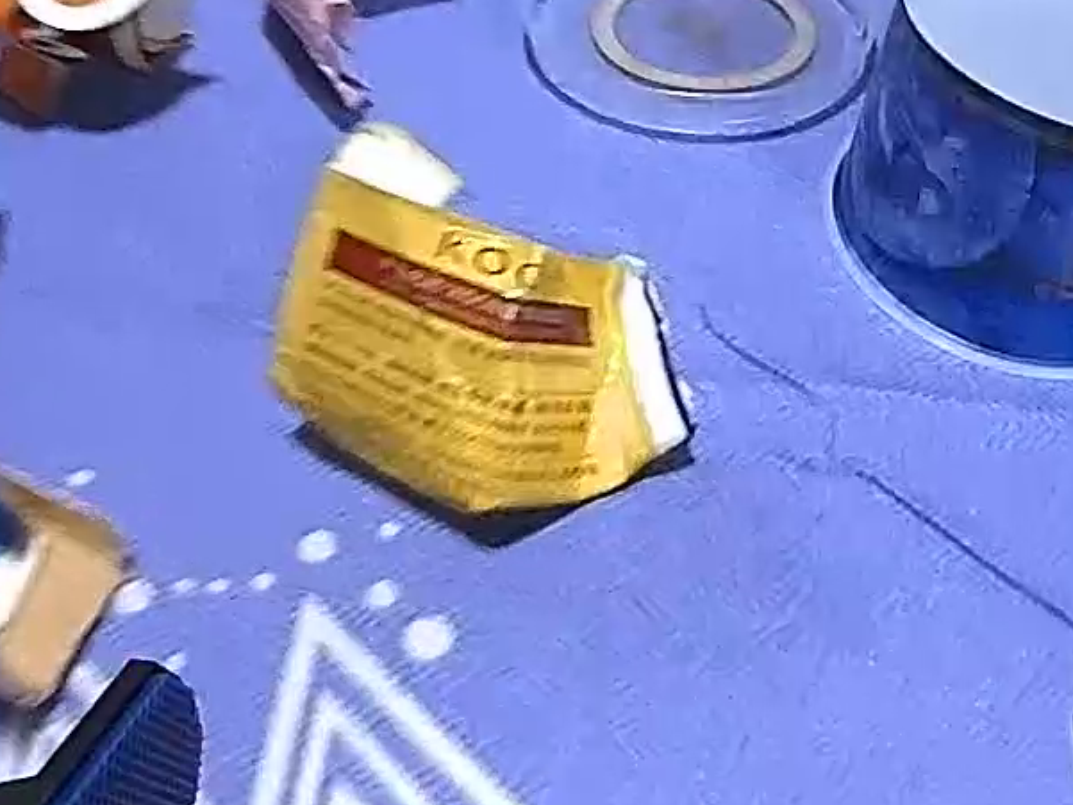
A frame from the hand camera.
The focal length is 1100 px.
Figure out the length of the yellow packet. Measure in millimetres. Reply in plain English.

About 68 millimetres, I think.

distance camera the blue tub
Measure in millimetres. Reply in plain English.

Looks like 174 millimetres.

